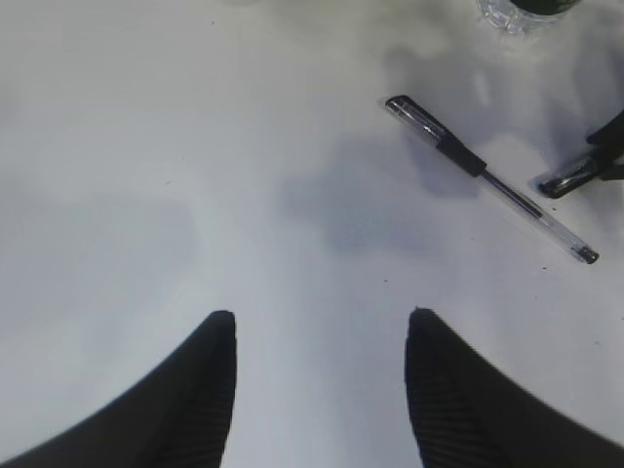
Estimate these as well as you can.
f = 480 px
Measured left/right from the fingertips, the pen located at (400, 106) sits 4.8 cm to the right.
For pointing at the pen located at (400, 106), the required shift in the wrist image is up.
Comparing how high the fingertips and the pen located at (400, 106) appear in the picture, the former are lower.
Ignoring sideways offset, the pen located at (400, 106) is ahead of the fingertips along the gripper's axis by 18.5 cm.
